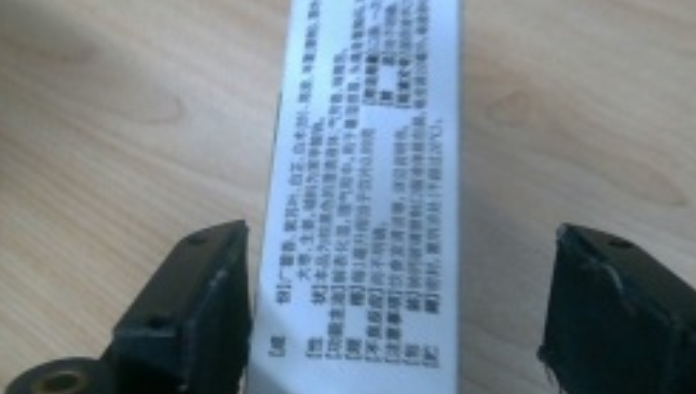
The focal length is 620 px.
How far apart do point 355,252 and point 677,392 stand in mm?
42

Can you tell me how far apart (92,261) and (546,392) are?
135 mm

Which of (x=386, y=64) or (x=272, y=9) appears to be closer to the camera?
(x=386, y=64)

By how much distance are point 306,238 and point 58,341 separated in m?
0.124

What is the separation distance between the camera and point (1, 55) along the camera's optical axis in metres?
0.217

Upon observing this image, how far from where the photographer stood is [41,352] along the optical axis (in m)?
0.172

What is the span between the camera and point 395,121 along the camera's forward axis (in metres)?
0.091

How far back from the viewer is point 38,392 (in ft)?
0.210

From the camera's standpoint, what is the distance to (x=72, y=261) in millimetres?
184

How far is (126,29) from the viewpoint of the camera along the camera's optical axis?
0.219 m

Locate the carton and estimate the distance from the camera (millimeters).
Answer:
(363, 229), 84 millimeters

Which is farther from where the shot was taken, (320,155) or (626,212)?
(626,212)

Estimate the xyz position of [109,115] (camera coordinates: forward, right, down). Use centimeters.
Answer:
(20.4, -7.8, -2.6)

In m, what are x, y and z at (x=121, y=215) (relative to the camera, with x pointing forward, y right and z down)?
(0.189, -0.070, 0.006)

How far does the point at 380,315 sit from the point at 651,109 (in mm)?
155

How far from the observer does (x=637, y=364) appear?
0.076m

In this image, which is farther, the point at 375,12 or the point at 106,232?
the point at 106,232

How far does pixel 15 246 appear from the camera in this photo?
7.33 inches
